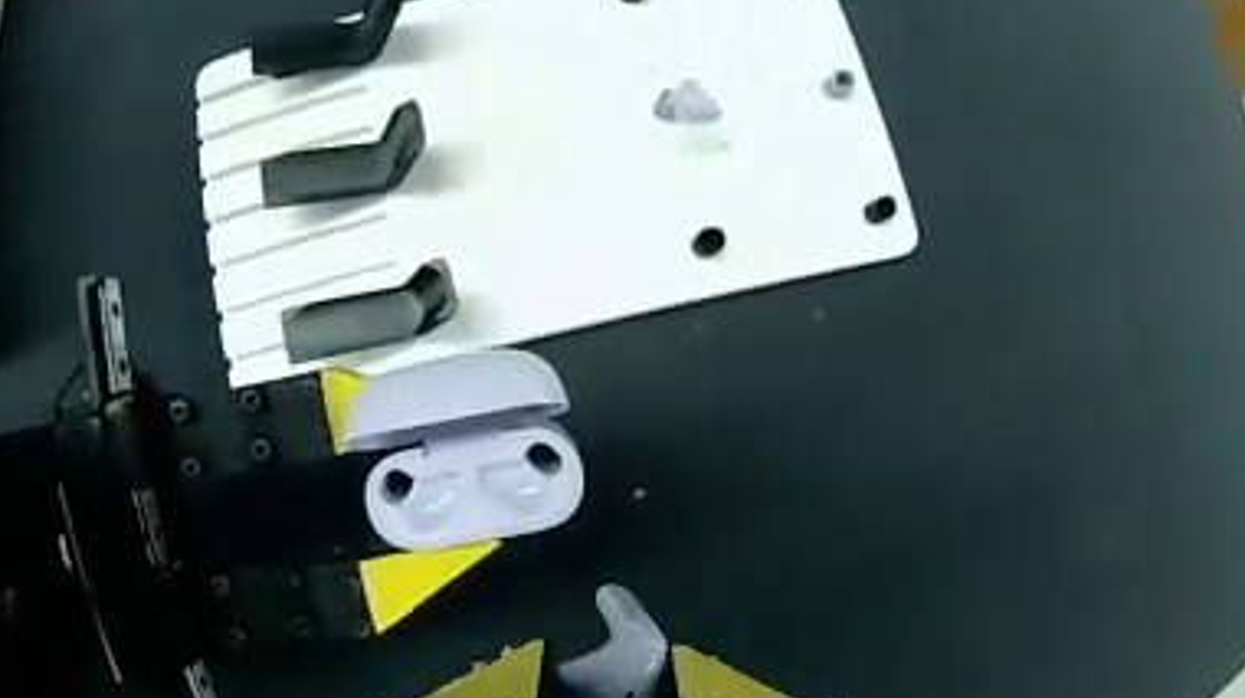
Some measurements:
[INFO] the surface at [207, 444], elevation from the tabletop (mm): 118
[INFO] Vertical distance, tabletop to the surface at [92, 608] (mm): 126
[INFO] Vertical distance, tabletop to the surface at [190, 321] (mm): 0
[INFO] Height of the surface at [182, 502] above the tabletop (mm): 117
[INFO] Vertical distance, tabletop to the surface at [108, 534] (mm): 124
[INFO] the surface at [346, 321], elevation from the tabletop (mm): 33
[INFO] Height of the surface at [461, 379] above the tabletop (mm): 136
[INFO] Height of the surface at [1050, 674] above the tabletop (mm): 0
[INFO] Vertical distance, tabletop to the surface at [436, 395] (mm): 136
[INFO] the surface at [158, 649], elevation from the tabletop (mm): 120
